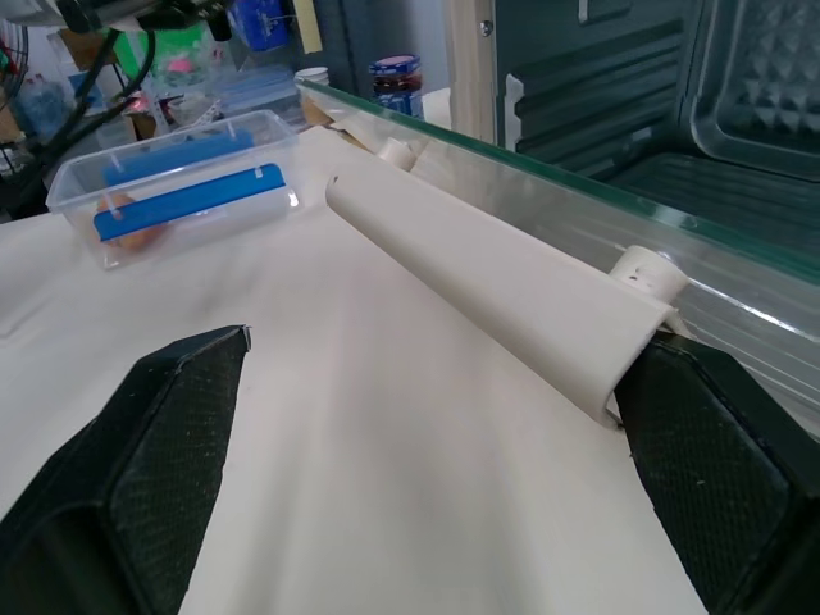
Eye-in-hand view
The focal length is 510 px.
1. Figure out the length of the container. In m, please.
Around 0.180m.
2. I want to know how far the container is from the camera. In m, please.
Around 0.395m.
